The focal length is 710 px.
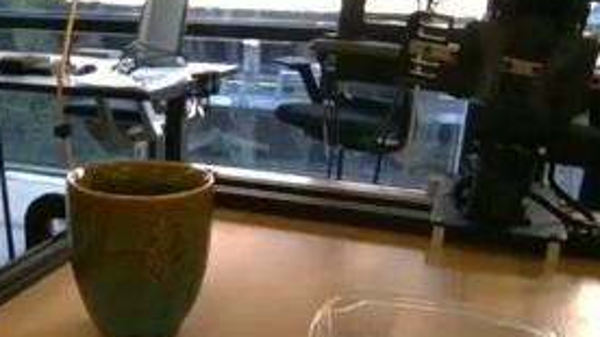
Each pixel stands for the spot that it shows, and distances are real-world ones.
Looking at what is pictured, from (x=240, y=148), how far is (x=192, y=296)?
301.6cm

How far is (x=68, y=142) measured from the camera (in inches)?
88.62

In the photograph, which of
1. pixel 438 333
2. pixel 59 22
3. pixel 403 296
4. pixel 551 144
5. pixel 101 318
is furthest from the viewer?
pixel 59 22

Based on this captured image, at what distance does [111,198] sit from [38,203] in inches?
10.94

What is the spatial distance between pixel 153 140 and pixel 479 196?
194.2 cm

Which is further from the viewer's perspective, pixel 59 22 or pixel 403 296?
pixel 59 22

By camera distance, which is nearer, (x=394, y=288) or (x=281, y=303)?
(x=281, y=303)

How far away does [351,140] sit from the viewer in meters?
2.820

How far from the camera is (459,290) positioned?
2.026 feet

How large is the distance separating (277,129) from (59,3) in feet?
4.185

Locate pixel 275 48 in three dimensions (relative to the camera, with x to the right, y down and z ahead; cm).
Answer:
(-13.0, -54.2, 337.1)

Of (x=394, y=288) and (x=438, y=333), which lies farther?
(x=394, y=288)

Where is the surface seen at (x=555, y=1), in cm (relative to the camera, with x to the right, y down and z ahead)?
(18.4, -12.0, 57.4)

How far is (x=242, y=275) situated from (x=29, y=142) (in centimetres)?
321.1

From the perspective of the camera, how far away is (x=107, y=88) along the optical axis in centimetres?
211.5

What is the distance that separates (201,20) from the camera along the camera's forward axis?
134.77 inches

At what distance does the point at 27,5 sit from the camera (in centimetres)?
356.7

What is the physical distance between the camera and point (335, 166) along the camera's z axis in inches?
116.52

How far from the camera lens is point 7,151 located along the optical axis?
139.78 inches

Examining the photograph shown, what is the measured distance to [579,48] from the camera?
0.561m

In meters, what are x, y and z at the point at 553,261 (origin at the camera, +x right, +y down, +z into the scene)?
(0.236, 0.091, 0.703)

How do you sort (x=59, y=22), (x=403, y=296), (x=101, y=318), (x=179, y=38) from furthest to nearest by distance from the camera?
(x=59, y=22) → (x=179, y=38) → (x=403, y=296) → (x=101, y=318)

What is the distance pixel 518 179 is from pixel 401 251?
13.2 centimetres
